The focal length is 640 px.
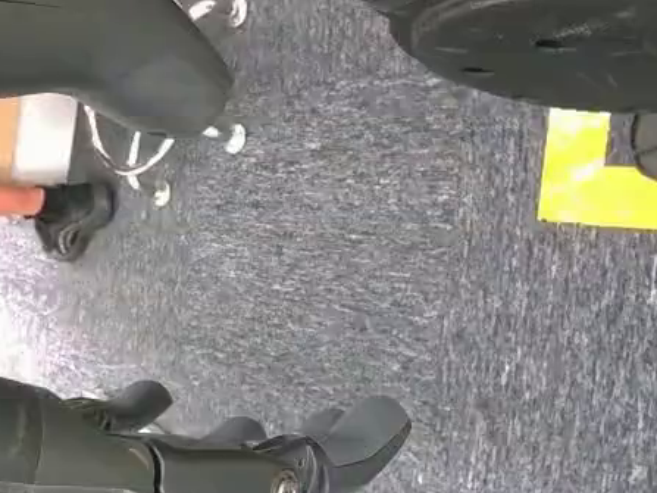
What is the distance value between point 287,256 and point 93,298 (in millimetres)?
602

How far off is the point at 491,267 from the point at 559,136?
16.8 cm

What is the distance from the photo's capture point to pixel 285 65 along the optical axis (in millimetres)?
1042

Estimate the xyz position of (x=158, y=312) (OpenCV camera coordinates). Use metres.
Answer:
(-0.339, 0.131, 1.226)

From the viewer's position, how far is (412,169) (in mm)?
886

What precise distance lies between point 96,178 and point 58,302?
328 mm

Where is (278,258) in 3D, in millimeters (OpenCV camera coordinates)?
(-83, 19, 1024)

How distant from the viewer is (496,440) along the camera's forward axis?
2.587ft

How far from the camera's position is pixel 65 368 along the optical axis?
1444 millimetres

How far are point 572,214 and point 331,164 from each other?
35.5 centimetres

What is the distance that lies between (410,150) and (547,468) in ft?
1.397

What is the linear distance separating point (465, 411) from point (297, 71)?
571 millimetres

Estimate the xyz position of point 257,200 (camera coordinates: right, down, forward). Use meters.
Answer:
(-0.120, -0.076, 1.061)

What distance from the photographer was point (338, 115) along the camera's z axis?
96.8 cm

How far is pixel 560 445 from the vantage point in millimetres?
744

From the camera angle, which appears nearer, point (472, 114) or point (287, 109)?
point (472, 114)

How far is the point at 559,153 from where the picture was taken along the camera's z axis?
0.765 meters

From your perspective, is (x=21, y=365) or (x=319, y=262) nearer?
(x=319, y=262)

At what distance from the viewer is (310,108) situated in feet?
3.294

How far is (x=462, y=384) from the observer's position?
2.688 feet

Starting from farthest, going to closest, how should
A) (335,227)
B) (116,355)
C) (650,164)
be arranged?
1. (116,355)
2. (335,227)
3. (650,164)

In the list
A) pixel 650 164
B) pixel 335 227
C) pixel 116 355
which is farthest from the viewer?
pixel 116 355

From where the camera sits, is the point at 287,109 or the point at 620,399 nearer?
the point at 620,399
